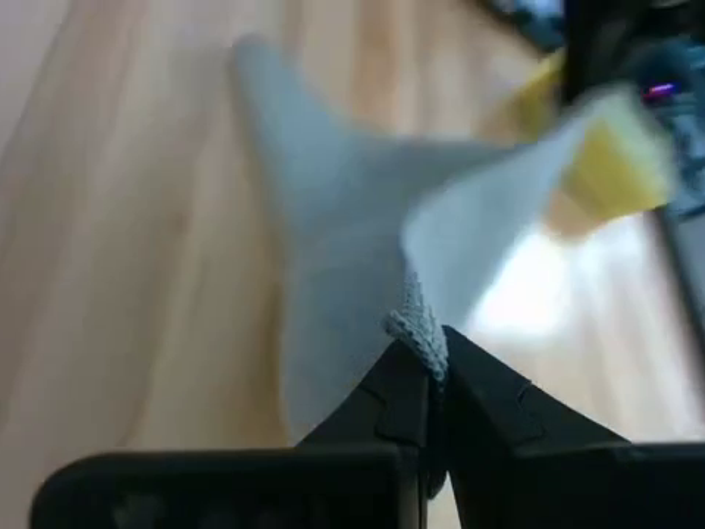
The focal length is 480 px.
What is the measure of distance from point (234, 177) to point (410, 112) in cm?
17.8

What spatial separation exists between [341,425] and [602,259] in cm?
49.8

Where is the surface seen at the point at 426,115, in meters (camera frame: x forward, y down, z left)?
(0.394, -0.125, -0.063)

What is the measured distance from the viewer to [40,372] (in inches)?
7.26

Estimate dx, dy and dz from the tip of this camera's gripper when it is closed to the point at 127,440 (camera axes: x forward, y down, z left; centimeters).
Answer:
(8.3, 4.9, 10.7)

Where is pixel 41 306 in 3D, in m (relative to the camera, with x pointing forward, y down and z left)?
(0.193, 0.016, 0.119)

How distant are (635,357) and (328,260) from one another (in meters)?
0.354

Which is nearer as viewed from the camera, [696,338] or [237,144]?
[237,144]

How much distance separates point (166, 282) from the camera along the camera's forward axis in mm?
223

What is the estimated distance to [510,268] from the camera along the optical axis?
37.8 cm

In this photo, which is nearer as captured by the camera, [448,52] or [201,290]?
[201,290]

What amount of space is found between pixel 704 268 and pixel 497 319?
351.4cm

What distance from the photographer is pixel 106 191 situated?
22.4cm

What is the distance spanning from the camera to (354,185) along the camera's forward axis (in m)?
0.304

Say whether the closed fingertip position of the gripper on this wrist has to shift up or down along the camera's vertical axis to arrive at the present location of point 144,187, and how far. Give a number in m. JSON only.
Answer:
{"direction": "up", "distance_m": 0.055}

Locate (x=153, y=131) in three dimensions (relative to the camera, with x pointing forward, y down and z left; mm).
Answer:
(249, -67, 99)

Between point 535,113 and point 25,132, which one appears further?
point 535,113

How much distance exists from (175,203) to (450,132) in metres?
0.251

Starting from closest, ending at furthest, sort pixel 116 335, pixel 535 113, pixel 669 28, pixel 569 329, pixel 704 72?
pixel 116 335 < pixel 669 28 < pixel 569 329 < pixel 535 113 < pixel 704 72

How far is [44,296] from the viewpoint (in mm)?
195

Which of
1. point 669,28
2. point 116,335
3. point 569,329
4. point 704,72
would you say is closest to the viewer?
point 116,335

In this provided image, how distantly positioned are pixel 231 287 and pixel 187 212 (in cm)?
4.3

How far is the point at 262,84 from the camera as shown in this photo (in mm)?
301

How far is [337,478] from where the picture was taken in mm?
34

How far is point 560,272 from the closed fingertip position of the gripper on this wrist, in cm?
35.6

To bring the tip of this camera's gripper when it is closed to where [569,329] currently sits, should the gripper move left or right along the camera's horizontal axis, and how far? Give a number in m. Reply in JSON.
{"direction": "right", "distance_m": 0.166}

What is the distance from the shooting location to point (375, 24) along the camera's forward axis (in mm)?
403
